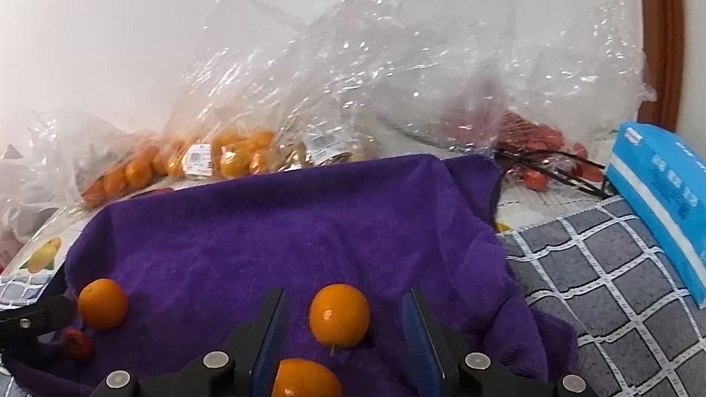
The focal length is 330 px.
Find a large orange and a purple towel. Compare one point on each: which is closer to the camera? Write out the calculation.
Large orange: pixel (339, 316), depth ≈ 15.5 cm
Purple towel: pixel (195, 257), depth ≈ 24.7 cm
Compare the depths: 15.5 < 24.7
Answer: large orange
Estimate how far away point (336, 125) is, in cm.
30.5
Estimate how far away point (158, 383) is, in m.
0.07
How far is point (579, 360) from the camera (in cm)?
12.3
